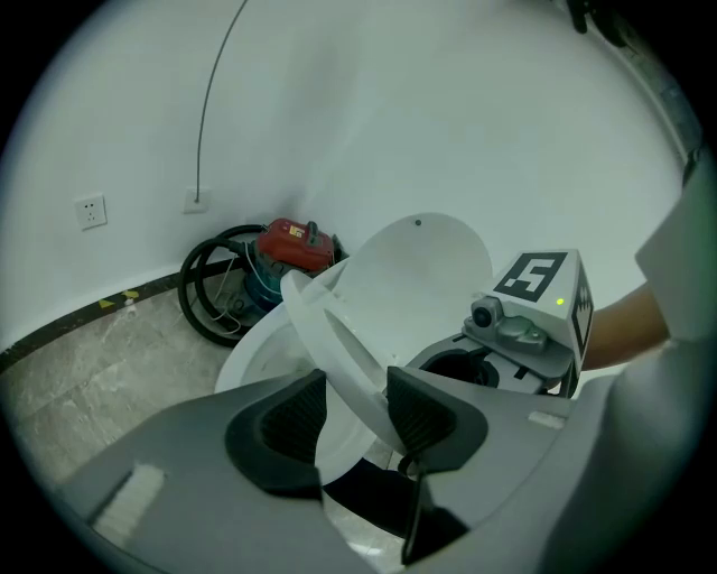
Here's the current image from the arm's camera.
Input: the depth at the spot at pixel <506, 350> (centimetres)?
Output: About 10 cm from the camera.
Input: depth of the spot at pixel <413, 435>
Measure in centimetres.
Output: 7 cm.
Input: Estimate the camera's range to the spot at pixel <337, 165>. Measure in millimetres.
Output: About 734 mm.
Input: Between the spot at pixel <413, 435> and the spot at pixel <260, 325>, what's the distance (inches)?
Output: 13 in or so.
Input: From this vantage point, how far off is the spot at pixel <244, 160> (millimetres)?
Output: I'd estimate 422 mm.
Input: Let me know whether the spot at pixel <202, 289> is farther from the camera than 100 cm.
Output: no
